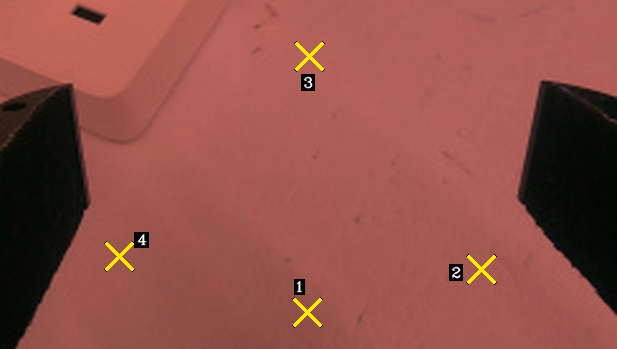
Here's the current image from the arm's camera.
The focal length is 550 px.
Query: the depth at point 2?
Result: Roughly 189 mm from the viewpoint.
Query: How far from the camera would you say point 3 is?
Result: Estimated at 221 mm.
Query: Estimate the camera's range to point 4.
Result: 178 mm or so.
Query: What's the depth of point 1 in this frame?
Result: Depth: 177 mm.
